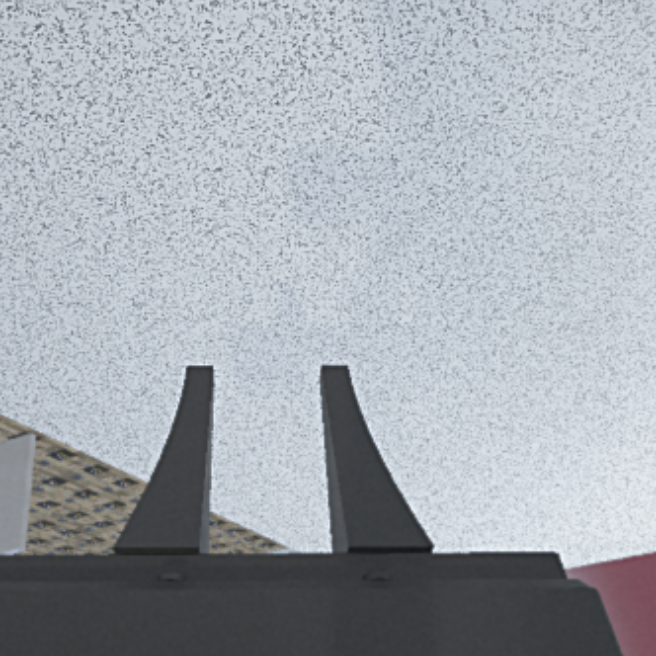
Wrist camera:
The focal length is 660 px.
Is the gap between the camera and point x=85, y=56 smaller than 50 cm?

yep

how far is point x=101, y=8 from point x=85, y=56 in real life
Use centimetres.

2.0

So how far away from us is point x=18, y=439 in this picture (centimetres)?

261.3

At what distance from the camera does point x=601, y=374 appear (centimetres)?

54.8

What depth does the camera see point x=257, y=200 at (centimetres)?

30.8

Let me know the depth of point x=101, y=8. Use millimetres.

212

